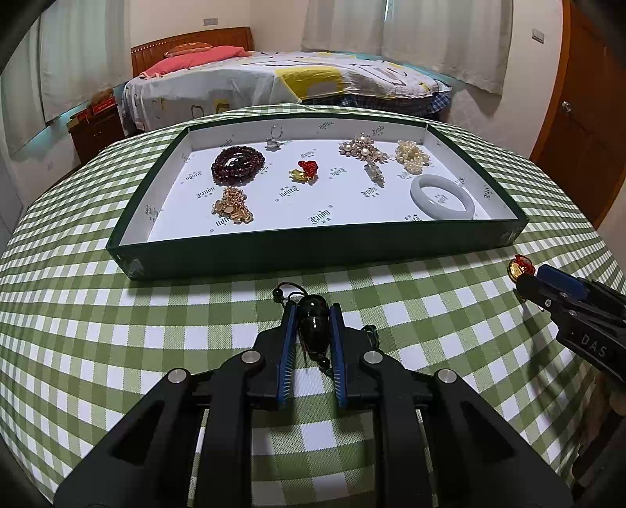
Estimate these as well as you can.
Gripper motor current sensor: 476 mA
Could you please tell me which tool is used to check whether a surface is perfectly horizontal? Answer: A spirit level
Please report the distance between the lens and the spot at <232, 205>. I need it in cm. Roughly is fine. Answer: about 18 centimeters
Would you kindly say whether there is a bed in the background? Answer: Yes, there is
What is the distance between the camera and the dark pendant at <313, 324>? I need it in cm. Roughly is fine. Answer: about 11 centimeters
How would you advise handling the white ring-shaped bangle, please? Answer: Grip its rim gently
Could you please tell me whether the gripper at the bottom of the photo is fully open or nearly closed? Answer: Nearly closed, around a dark object
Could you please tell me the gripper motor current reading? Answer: 476 mA
